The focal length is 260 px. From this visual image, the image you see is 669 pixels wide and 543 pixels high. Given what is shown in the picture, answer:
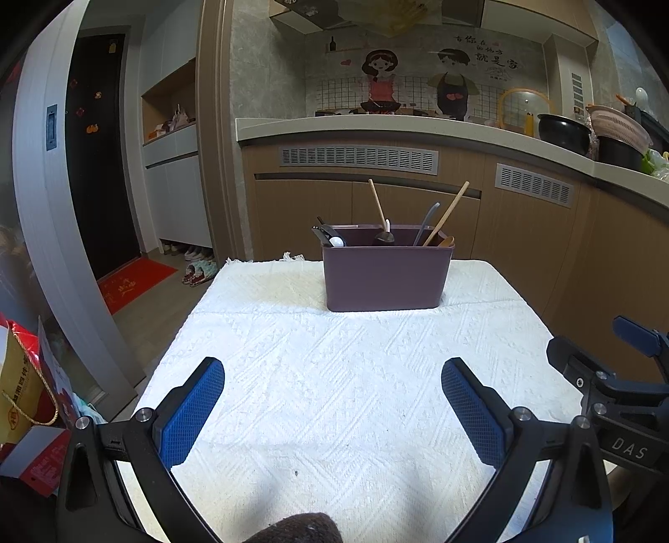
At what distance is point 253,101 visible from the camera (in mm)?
911

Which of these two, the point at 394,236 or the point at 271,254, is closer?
the point at 394,236

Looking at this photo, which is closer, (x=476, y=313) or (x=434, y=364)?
(x=434, y=364)

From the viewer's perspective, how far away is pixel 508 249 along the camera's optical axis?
2.353 feet

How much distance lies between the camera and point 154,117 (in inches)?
55.19

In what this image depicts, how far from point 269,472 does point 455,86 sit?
152.9 cm

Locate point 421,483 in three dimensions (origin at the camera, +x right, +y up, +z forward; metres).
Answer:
(0.076, -0.172, 0.163)

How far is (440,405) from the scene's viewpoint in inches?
9.25

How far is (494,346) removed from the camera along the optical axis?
30.1cm

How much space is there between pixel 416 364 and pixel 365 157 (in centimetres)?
72.1

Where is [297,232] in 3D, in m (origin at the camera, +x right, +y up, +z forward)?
(-0.151, 0.217, 1.053)

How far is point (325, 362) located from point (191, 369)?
0.560ft

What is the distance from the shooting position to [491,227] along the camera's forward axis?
716 mm

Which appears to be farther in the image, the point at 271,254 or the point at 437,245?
the point at 271,254

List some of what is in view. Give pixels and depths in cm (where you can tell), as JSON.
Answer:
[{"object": "dark door", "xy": [98, 159]}, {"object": "grey handle", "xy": [422, 224]}, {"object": "white spoon", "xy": [337, 241], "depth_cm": 34.4}, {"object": "pink colander", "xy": [619, 125]}, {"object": "white cloth-covered table", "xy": [335, 376], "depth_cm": 27.8}, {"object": "purple utensil box", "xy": [387, 278], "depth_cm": 35.0}]

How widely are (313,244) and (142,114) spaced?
6.241 ft

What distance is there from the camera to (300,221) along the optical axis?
3.347ft

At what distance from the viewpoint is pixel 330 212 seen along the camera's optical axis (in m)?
0.946
